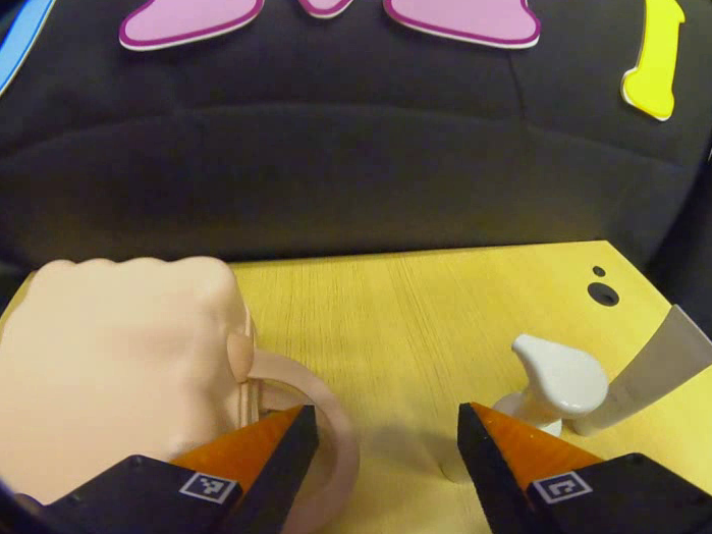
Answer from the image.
- Tell me which of the spot at pixel (455, 284) and the pump bottle is more distant from the lens.
= spot at pixel (455, 284)
- Locate the wooden table and estimate the distance from the camera (meters).
= (399, 316), 0.383 m
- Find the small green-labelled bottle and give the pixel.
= not found
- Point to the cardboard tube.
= cardboard tube not visible
